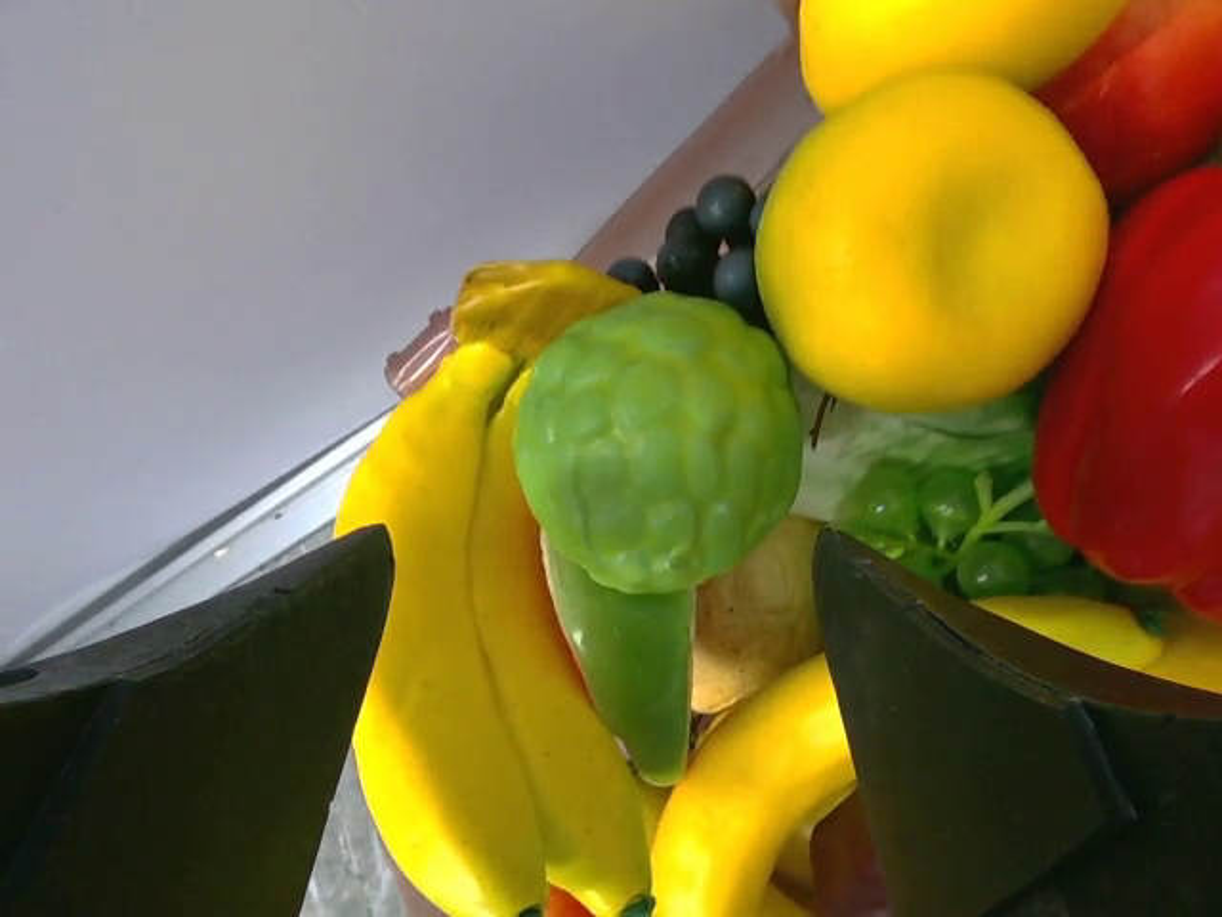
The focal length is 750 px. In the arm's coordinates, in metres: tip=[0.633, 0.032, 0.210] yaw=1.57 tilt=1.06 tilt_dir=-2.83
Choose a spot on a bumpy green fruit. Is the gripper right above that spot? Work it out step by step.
Bumpy green fruit: at (659, 440)
Going straight down, the gripper lands at: (639, 546)
Offset right in the image ≈ 0.007 m
Offset up in the image ≈ 0.022 m
Image right, in the arm's axes = (cos(yaw), sin(yaw)) = (cos(1.57), sin(1.57)) = (0.001, 1.000)
Image up, in the arm's axes = (-sin(yaw), cos(yaw)) = (-1.000, 0.001)
Move = offset right · image right + offset up · image up = 0.007 · (0.001, 1.000) + 0.022 · (-1.000, 0.001) = (-0.022, 0.007) m
Target = tip + move = (0.633, 0.032) + (-0.022, 0.007) = (0.611, 0.039) m
Distance to move = √((-0.022)² + 0.007²) = 0.023 m
Lined up (within 0.02 m)? 0.023 ≥ 0.02, so no
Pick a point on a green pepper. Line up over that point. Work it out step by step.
Green pepper: at (642, 661)
Going straight down, the gripper lands at: (639, 546)
Offset right in the image ≈ -0.021 m
Offset up in the image ≈ -0.032 m
Image right, in the arm's axes = (cos(yaw), sin(yaw)) = (cos(1.57), sin(1.57)) = (0.001, 1.000)
Image up, in the arm's axes = (-sin(yaw), cos(yaw)) = (-1.000, 0.001)
Move = offset right · image right + offset up · image up = -0.021 · (0.001, 1.000) + (-0.032) · (-1.000, 0.001) = (0.032, -0.021) m
Target = tip + move = (0.633, 0.032) + (0.032, -0.021) = (0.665, 0.011) m
Distance to move = √(0.032² + (-0.021)²) = 0.038 m
Lined up to begin with (within 0.02 m)? 0.038 ≥ 0.02, so no
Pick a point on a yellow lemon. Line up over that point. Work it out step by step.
Yellow lemon: at (936, 239)
Going straight down, the gripper lands at: (639, 546)
Offset right in the image ≈ 0.062 m
Offset up in the image ≈ 0.061 m
Image right, in the arm's axes = (cos(yaw), sin(yaw)) = (cos(1.57), sin(1.57)) = (0.001, 1.000)
Image up, in the arm's axes = (-sin(yaw), cos(yaw)) = (-1.000, 0.001)
Move = offset right · image right + offset up · image up = 0.062 · (0.001, 1.000) + 0.061 · (-1.000, 0.001) = (-0.061, 0.062) m
Target = tip + move = (0.633, 0.032) + (-0.061, 0.062) = (0.572, 0.094) m
Distance to move = √((-0.061)² + 0.062²) = 0.087 m
Lined up to begin with (within 0.02 m)? 0.087 ≥ 0.02, so no
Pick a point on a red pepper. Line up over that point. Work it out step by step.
Red pepper: at (1137, 421)
Going straight down, the gripper lands at: (639, 546)
Offset right in the image ≈ 0.095 m
Offset up in the image ≈ 0.024 m
Image right, in the arm's axes = (cos(yaw), sin(yaw)) = (cos(1.57), sin(1.57)) = (0.001, 1.000)
Image up, in the arm's axes = (-sin(yaw), cos(yaw)) = (-1.000, 0.001)
Move = offset right · image right + offset up · image up = 0.095 · (0.001, 1.000) + 0.024 · (-1.000, 0.001) = (-0.024, 0.095) m
Target = tip + move = (0.633, 0.032) + (-0.024, 0.095) = (0.609, 0.127) m
Distance to move = √((-0.024)² + 0.095²) = 0.098 m
Lined up to begin with (within 0.02 m)? 0.098 ≥ 0.02, so no
